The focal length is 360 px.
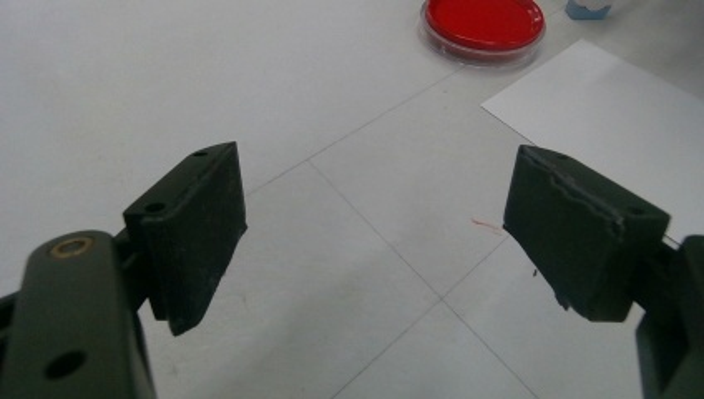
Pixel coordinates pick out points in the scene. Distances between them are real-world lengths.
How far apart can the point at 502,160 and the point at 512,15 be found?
0.117 m

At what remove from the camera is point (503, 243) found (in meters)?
0.158

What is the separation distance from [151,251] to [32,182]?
0.154 m

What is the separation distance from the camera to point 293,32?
0.802 feet

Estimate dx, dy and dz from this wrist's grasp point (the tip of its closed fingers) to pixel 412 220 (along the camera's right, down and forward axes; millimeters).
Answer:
(23, 14, 56)

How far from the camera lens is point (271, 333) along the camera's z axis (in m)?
0.136

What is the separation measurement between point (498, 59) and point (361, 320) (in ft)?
0.593

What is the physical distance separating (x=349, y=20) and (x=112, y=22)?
0.165 metres

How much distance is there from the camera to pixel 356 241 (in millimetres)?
157

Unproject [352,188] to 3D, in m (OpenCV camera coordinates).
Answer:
(0.000, -0.005, 0.173)

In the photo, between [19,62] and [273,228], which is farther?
[19,62]

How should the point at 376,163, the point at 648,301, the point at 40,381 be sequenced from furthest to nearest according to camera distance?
1. the point at 376,163
2. the point at 648,301
3. the point at 40,381

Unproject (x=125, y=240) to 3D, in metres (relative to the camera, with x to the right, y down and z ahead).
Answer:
(-0.047, 0.008, 0.075)

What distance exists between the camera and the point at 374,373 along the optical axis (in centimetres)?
12.8

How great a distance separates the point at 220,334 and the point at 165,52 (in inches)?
7.41

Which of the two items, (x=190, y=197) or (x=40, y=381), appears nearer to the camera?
(x=40, y=381)

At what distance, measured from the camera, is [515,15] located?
0.236 m

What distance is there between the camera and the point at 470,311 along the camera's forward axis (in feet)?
0.463

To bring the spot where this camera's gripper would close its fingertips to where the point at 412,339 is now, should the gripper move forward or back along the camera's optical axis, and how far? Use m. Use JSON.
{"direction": "forward", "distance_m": 0.027}

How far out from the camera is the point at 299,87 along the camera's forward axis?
214 millimetres

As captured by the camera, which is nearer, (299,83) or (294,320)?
(294,320)

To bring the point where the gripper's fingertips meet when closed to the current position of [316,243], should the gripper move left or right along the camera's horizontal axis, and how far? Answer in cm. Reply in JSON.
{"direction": "left", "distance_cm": 2.0}

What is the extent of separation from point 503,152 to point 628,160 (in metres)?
0.064

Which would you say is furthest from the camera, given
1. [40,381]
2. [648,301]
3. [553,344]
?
[553,344]

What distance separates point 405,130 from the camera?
7.67 inches

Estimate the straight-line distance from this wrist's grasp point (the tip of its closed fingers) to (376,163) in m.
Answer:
0.076

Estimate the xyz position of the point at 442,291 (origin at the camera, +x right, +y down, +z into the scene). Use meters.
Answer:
(0.036, 0.037, 0.145)
